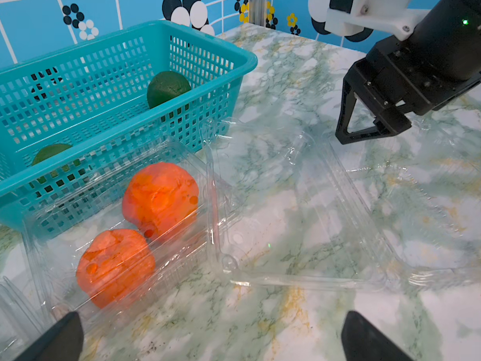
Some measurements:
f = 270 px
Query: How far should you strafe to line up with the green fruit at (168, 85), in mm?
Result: 55 mm left
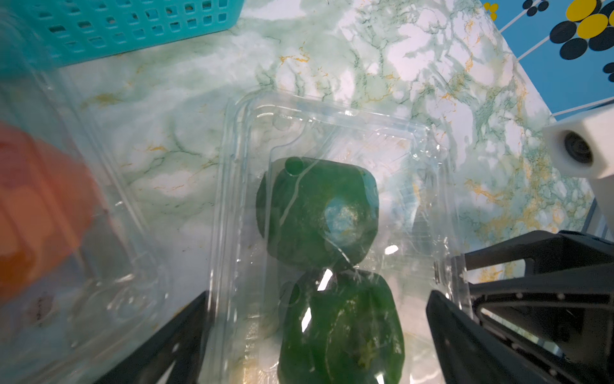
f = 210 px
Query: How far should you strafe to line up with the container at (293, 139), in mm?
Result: 20 mm left
